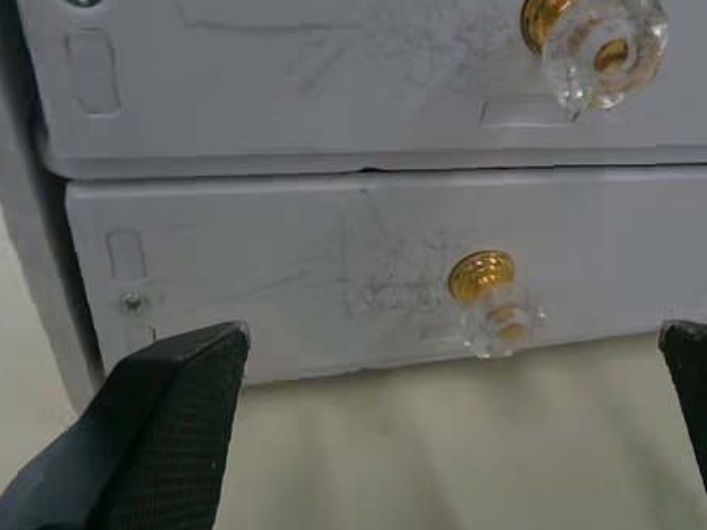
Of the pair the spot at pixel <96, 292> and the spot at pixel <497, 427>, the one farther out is the spot at pixel <497, 427>.
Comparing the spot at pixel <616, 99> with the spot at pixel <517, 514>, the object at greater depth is the spot at pixel <517, 514>.
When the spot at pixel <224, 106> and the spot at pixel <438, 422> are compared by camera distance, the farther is the spot at pixel <438, 422>.
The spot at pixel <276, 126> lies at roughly 9.8cm from the camera.
